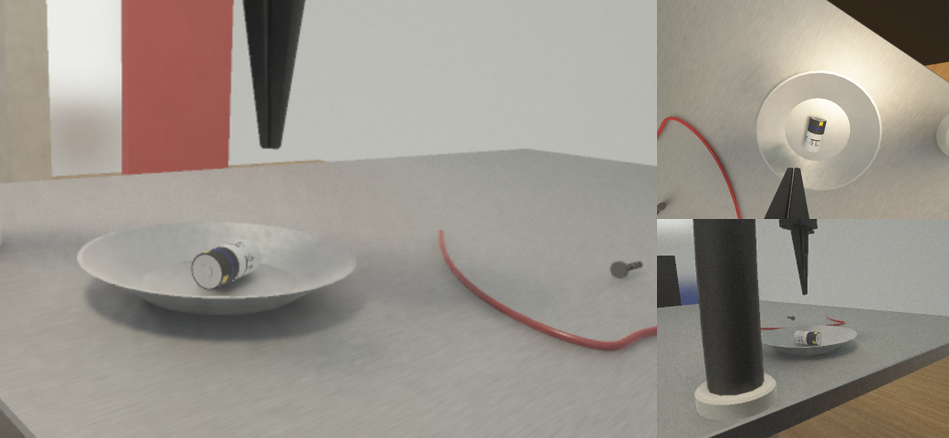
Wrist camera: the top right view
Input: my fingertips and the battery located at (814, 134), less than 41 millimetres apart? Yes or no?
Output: No
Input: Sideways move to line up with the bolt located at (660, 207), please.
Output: Just about 26.1 centimetres to the left.
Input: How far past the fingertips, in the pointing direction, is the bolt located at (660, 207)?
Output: 9.5 centimetres more.
